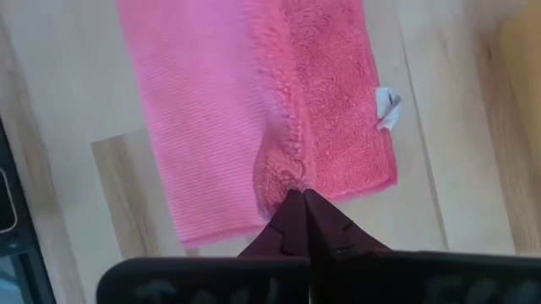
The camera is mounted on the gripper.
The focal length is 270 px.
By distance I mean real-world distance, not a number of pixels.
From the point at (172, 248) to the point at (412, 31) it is 217 mm.
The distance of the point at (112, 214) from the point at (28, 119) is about 86 mm.
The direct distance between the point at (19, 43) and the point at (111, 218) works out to 132 mm.
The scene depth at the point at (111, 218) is 187 mm.
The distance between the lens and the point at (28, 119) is 184 mm.
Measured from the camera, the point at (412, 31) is 178 mm away.
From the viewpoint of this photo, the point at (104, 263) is 188 mm away.
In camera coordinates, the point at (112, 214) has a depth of 187 mm.
